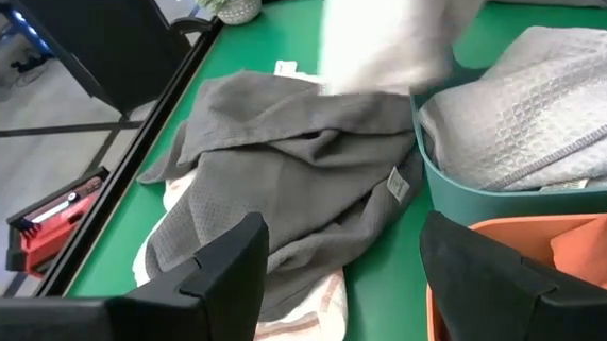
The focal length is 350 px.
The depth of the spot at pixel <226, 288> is 6.7 cm.
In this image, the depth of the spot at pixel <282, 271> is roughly 28.5 cm.
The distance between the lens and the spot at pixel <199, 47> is 65.3 cm.
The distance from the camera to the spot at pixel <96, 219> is 44.3 cm.
